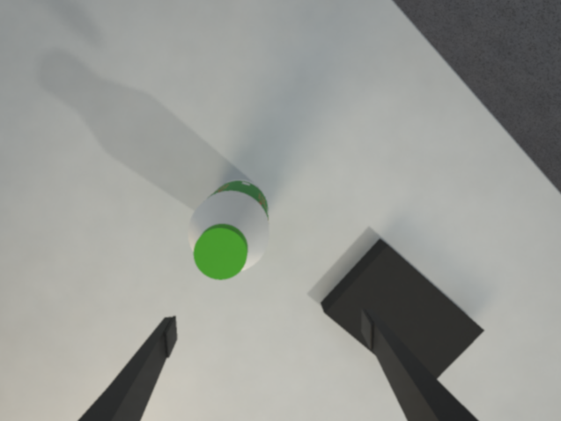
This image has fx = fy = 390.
1. If I'm looking through this camera, how far away is the spot at pixel (289, 46)?
14.5 inches from the camera.
2. Looking at this photo, what's the depth of the spot at pixel (486, 207)?
15.8 inches, roughly.
3. Compute the norm of the vector from the box located at (402, 308) to the bottle located at (225, 240).
Estimated: 9.4 inches.
4. What depth does the camera see the bottle located at (225, 240) at?
The camera is 8.6 inches from the bottle located at (225, 240).
5. Camera-to-box located at (402, 308) range?
The depth is 15.2 inches.
